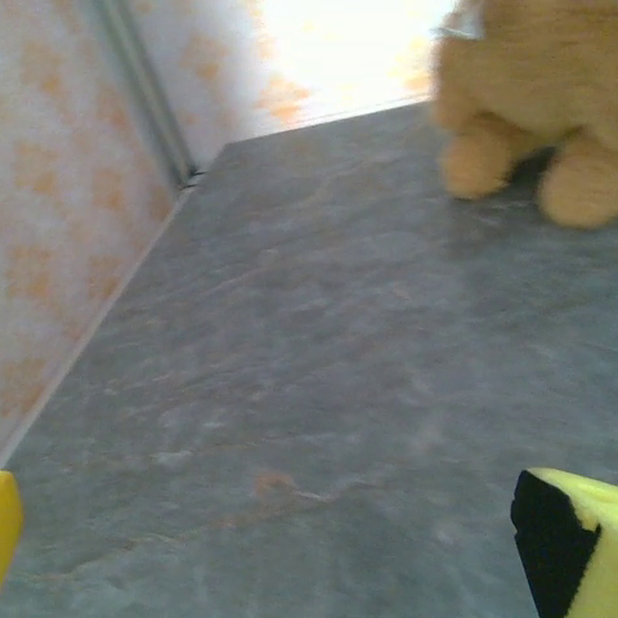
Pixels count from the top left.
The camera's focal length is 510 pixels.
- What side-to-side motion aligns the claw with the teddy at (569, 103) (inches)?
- Right 6.4 inches.
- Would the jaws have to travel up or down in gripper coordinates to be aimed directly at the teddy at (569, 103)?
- Up.
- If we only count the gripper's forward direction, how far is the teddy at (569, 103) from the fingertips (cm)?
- 22.1 centimeters.
